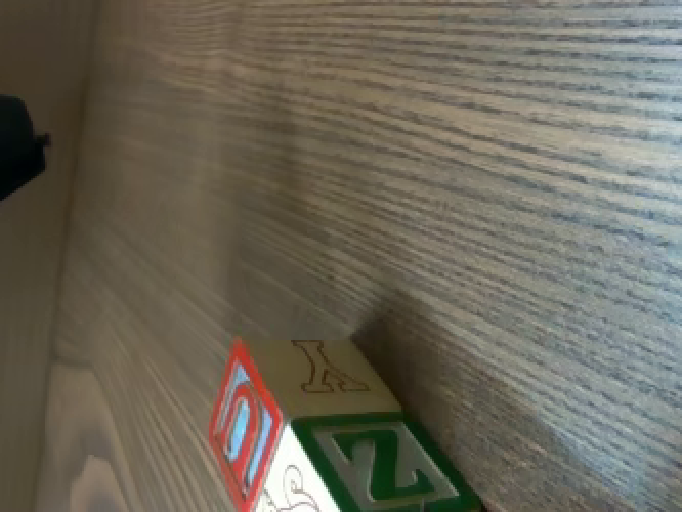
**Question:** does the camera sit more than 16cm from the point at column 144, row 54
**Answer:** yes

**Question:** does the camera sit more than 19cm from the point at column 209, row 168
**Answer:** yes

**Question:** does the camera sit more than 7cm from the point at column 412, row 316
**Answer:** yes

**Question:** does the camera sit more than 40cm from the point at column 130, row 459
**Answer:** no

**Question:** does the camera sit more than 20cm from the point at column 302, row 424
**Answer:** no

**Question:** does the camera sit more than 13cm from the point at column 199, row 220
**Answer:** yes

